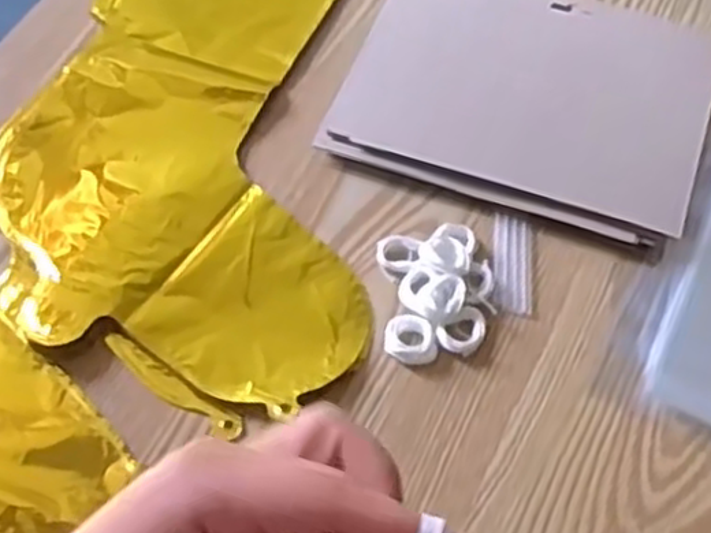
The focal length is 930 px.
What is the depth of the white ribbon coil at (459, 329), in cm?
49.2
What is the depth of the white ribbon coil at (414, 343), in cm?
49.4
